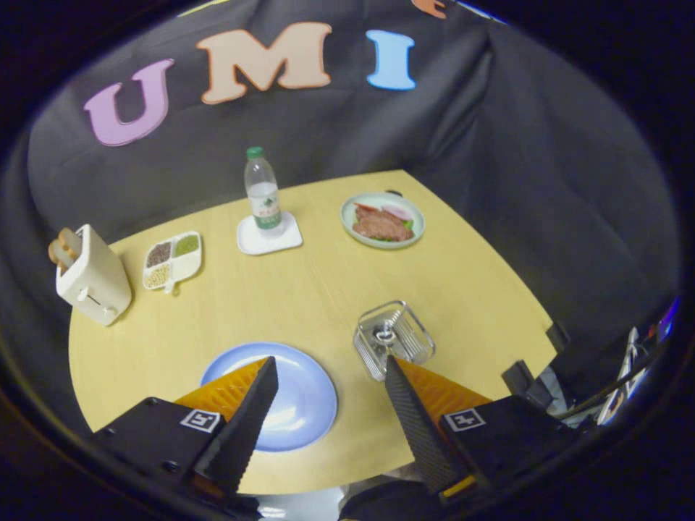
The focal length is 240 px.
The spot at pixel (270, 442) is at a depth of 8.8 inches.
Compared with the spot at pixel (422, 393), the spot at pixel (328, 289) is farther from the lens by 13.8 inches.
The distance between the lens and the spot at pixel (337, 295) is 17.0 inches.
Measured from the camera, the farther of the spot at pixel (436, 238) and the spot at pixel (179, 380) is the spot at pixel (436, 238).
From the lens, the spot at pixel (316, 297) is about 16.7 inches away.
